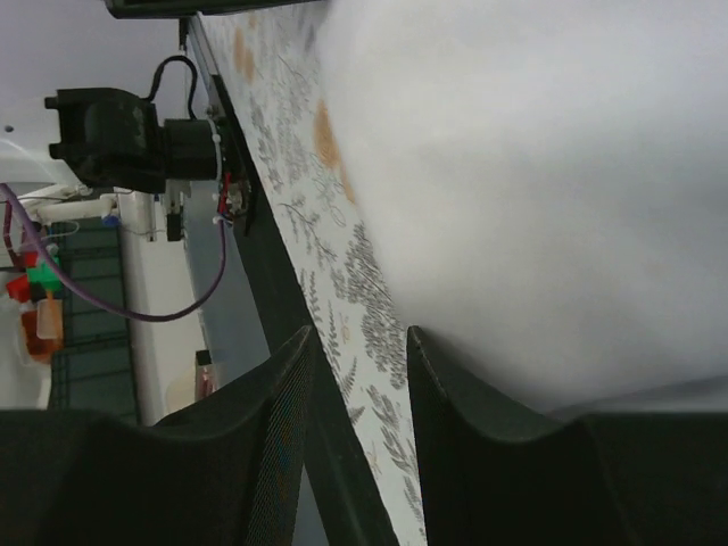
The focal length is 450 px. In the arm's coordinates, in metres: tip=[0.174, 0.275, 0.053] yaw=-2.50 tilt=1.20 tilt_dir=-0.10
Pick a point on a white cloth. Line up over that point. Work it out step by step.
White cloth: pixel (535, 147)
Spot straight below the gripper: (429, 324)
Gap right in the picture ≈ 0.038 m
Gap up in the picture ≈ 0.059 m
Picture right, in the arm's axes = (cos(yaw), sin(yaw)) = (cos(-2.50), sin(-2.50)) = (-0.801, -0.598)
Picture up, in the arm's axes = (-sin(yaw), cos(yaw)) = (0.598, -0.801)
Move = gap right * picture right + gap up * picture up = 0.038 * (-0.801, -0.598) + 0.059 * (0.598, -0.801) = (0.005, -0.070) m
Target = tip + move = (0.174, 0.275) + (0.005, -0.070) = (0.179, 0.205) m
Distance to move = sqrt(0.005^2 + (-0.070)^2) = 0.070 m
Lined up already (within 0.02 m)? 0.070 >= 0.02, so no
